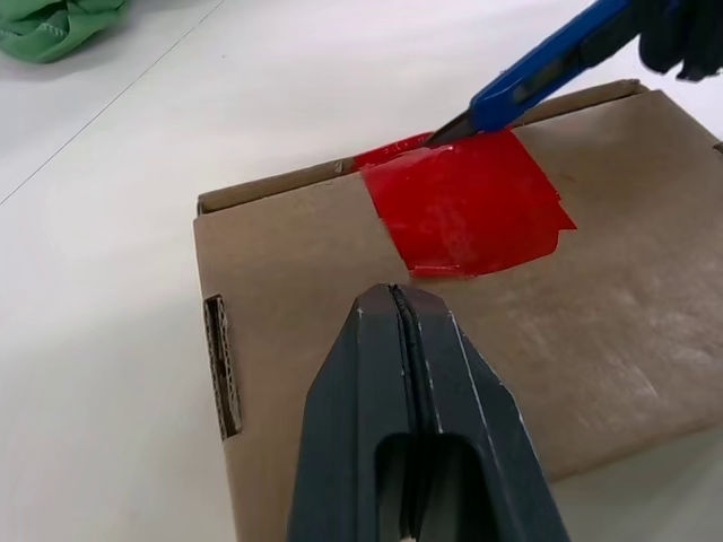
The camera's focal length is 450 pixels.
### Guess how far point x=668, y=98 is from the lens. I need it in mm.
~144 millimeters

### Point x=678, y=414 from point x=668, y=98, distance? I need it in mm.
~108 millimeters

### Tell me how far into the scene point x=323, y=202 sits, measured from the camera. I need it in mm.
~131 millimeters

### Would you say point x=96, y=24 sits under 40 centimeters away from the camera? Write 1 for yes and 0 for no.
1

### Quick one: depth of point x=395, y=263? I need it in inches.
~4.6 inches

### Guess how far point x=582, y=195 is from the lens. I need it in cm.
~12.6 centimeters

